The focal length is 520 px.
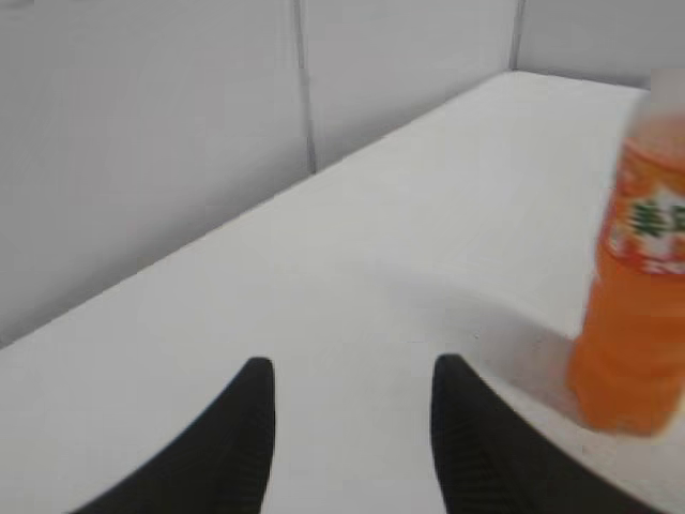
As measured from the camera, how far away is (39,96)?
38.6cm

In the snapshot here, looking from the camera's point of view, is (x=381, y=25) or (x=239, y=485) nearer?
(x=239, y=485)

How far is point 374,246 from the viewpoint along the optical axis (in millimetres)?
458

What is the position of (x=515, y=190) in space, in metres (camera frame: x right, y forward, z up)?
(0.171, 0.523, 0.049)

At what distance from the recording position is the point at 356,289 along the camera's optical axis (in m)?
0.409

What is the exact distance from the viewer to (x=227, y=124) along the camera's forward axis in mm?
514

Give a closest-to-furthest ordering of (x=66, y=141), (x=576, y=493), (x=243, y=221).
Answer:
(x=576, y=493), (x=66, y=141), (x=243, y=221)

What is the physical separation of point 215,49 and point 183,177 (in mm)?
119

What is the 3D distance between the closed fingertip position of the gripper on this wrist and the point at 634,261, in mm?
174

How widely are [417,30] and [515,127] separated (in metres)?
0.177

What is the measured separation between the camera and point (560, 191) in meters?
0.511

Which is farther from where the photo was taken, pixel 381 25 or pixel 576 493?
pixel 381 25

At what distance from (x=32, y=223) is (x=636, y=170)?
0.411 m

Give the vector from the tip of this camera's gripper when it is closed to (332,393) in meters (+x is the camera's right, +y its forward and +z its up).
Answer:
(-0.009, 0.204, -0.059)

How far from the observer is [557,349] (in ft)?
1.119

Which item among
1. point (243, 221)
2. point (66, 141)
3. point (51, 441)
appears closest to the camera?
point (51, 441)

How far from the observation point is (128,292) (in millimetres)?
432

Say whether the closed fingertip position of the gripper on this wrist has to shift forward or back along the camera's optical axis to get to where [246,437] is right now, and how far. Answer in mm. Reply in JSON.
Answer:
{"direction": "back", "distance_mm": 31}

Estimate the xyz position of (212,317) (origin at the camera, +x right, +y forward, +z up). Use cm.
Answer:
(-9.7, 39.2, -5.8)

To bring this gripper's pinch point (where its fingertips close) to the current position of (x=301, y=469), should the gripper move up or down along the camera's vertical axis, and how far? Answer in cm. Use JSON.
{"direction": "down", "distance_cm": 8.7}

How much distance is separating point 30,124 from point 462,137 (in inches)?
17.91

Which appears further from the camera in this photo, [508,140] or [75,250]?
[508,140]

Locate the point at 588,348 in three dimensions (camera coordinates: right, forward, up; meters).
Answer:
(0.131, 0.283, -0.058)

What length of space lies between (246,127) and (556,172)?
0.318 meters

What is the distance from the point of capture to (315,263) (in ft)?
1.448

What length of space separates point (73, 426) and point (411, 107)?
22.16 inches

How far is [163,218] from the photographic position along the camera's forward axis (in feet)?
1.625
